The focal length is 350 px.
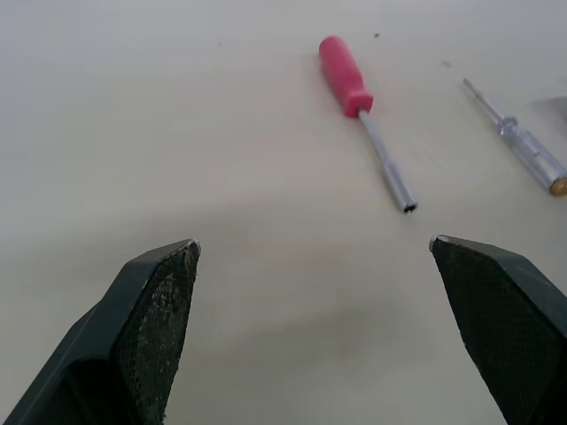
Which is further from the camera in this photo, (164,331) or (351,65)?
(351,65)

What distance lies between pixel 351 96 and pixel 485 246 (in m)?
0.130

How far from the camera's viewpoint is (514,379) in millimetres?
68

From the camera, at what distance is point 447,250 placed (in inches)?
3.82

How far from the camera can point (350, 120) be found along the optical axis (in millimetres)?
207

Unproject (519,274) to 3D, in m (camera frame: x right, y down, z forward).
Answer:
(0.048, 0.012, 0.071)

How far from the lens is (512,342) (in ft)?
0.226

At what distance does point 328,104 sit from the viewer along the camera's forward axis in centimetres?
21.5

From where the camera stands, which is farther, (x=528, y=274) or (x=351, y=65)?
(x=351, y=65)

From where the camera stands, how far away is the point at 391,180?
169 millimetres

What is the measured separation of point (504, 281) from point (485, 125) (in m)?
0.178

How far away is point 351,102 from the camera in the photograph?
0.636 ft

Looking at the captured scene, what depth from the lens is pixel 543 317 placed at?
0.200ft

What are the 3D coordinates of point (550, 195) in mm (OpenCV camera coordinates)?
(141, -10, 184)

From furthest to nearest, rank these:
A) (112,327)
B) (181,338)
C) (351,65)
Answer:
(351,65)
(181,338)
(112,327)

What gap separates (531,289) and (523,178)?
0.153 metres

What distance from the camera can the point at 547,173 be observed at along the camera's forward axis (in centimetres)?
18.3

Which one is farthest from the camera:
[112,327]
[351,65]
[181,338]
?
[351,65]

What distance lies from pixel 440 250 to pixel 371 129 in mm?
103

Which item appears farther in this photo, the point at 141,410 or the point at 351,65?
the point at 351,65

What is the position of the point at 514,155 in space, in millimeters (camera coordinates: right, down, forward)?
(133, -34, 201)

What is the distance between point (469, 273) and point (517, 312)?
18 mm
